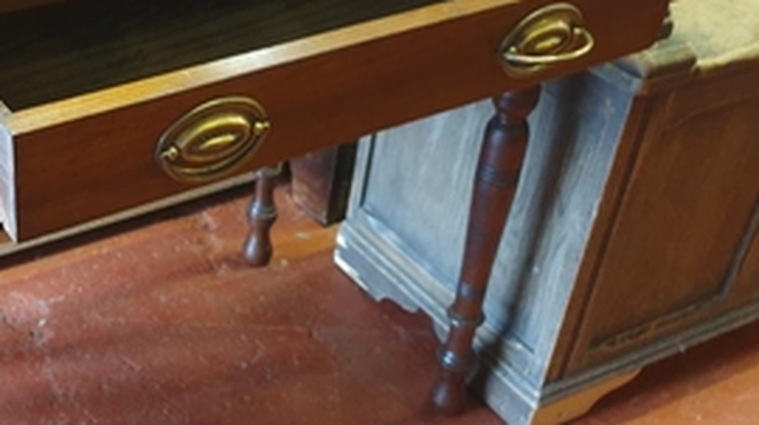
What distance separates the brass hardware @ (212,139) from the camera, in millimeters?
roughly 1364 mm
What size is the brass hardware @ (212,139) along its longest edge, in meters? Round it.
roughly 0.10 m
